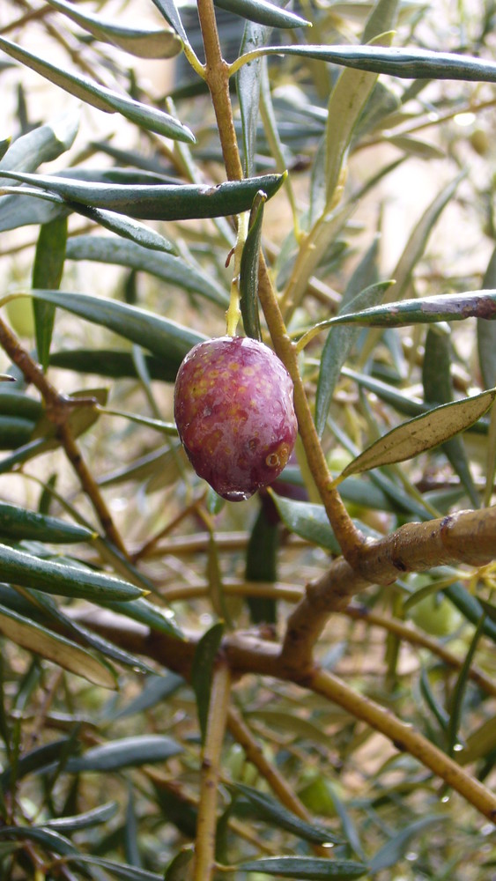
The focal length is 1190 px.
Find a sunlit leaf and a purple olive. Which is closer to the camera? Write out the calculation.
Sunlit leaf: at (126, 321), depth: about 22.2 cm
Purple olive: at (234, 414), depth: about 16.7 cm
Depths: 16.7 < 22.2
Closer: purple olive
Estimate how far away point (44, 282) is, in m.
0.226
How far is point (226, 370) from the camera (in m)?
0.168
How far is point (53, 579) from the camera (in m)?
0.175
